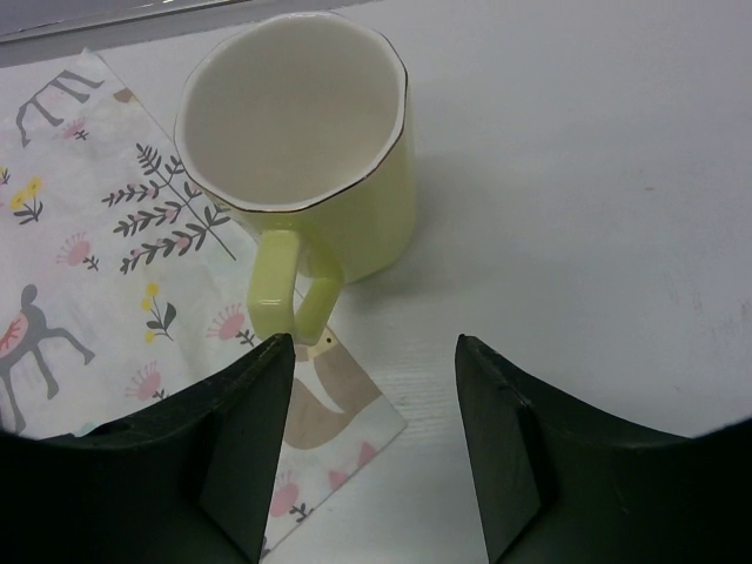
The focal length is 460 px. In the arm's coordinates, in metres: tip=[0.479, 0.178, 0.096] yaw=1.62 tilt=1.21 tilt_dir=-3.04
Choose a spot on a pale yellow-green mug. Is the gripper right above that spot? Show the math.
Pale yellow-green mug: at (343, 206)
Where the gripper would land: (401, 381)
Error right in the image ≈ -0.007 m
Error up in the image ≈ 0.042 m
Image right, in the arm's axes = (cos(yaw), sin(yaw)) = (cos(1.62), sin(1.62)) = (-0.049, 0.999)
Image up, in the arm's axes = (-sin(yaw), cos(yaw)) = (-0.999, -0.049)
Move = error right · image right + error up · image up = -0.007 · (-0.049, 0.999) + 0.042 · (-0.999, -0.049) = (-0.042, -0.009) m
Target = tip + move = (0.479, 0.178) + (-0.042, -0.009) = (0.437, 0.169) m
Length of the move = √((-0.042)² + (-0.009)²) = 0.043 m
Lined up (within 0.02 m)? 0.043 ≥ 0.02, so no
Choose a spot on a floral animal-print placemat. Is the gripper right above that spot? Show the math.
Floral animal-print placemat: at (123, 267)
Where the gripper would land: (401, 381)
Error right in the image ≈ -0.163 m
Error up in the image ≈ 0.069 m
Image right, in the arm's axes = (cos(yaw), sin(yaw)) = (cos(1.62), sin(1.62)) = (-0.049, 0.999)
Image up, in the arm's axes = (-sin(yaw), cos(yaw)) = (-0.999, -0.049)
Move = error right · image right + error up · image up = -0.163 · (-0.049, 0.999) + 0.069 · (-0.999, -0.049) = (-0.061, -0.166) m
Target = tip + move = (0.479, 0.178) + (-0.061, -0.166) = (0.418, 0.012) m
Length of the move = √((-0.061)² + (-0.166)²) = 0.177 m
Lined up (within 0.02 m)? 0.177 ≥ 0.02, so no
